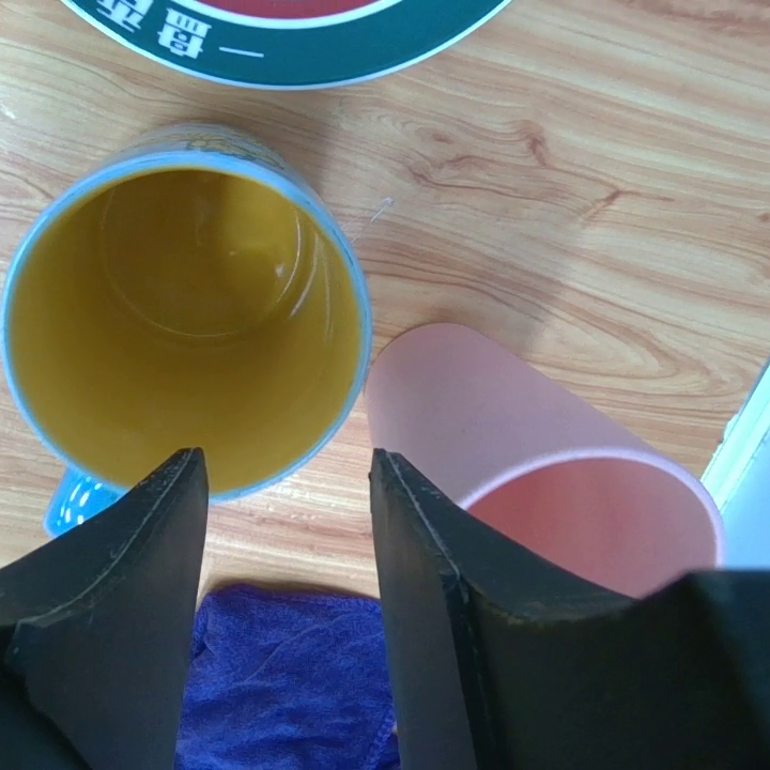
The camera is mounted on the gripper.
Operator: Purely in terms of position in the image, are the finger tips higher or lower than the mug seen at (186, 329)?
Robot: Lower.
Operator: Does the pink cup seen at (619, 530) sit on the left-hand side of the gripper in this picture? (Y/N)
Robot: N
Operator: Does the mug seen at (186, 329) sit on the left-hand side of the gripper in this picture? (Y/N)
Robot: Y
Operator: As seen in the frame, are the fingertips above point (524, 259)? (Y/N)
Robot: N.
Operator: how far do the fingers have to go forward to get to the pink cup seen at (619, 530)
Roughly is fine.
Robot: 0.02 m forward.
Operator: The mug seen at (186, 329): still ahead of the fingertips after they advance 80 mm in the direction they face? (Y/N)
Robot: Y
